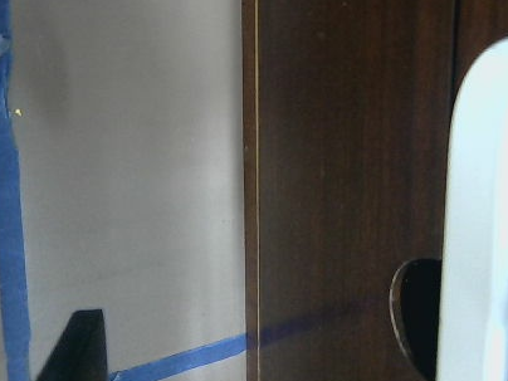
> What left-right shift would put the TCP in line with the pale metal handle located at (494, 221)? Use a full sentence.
Laterally, the pale metal handle located at (494, 221) lies away from the gripper tips by 1.4 inches to the right.
